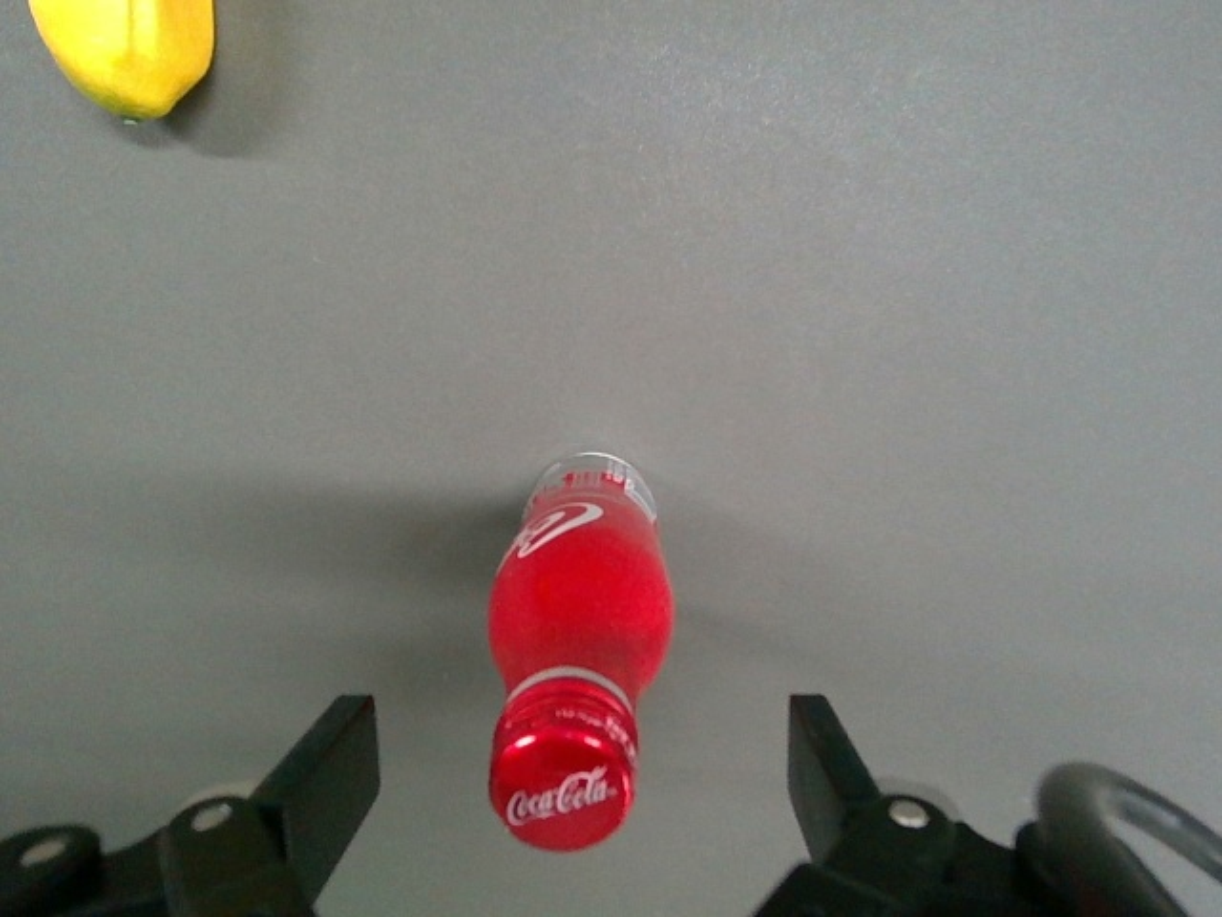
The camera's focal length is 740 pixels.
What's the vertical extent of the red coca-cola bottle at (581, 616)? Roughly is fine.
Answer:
187mm
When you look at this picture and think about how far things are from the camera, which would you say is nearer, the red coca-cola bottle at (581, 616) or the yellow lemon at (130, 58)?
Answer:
The red coca-cola bottle
